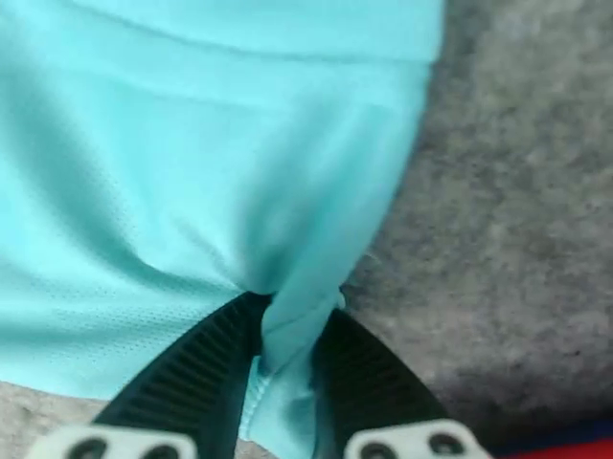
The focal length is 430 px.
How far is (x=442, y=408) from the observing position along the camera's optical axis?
84 millimetres

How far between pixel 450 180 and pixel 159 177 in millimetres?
63

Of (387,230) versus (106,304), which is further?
(106,304)

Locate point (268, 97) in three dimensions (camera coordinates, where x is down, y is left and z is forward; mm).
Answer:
(-26, 9, 83)

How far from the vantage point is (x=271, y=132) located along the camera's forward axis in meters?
0.087

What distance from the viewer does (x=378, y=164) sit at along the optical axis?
0.086 metres

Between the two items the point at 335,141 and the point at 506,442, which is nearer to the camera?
the point at 335,141

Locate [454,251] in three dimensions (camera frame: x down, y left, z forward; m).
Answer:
(0.005, -0.032, 0.100)

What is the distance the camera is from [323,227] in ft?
0.317

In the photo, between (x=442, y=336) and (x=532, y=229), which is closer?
(x=532, y=229)

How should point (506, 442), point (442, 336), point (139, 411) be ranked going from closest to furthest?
point (139, 411), point (442, 336), point (506, 442)

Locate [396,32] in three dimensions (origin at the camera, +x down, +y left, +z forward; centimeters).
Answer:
(-3.3, -1.3, 7.2)

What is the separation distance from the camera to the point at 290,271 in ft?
0.348

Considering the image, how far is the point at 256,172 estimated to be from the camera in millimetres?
93

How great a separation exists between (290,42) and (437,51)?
0.026 metres

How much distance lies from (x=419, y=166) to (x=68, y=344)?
0.374ft

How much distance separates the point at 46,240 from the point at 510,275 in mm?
114

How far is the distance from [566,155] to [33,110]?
10.9 centimetres

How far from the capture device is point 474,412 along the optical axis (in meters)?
0.135

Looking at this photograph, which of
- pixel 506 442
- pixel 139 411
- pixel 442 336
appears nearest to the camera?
pixel 139 411

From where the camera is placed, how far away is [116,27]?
0.080 m

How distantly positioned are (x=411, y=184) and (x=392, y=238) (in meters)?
0.015

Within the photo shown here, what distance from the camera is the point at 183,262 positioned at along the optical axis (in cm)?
11.0
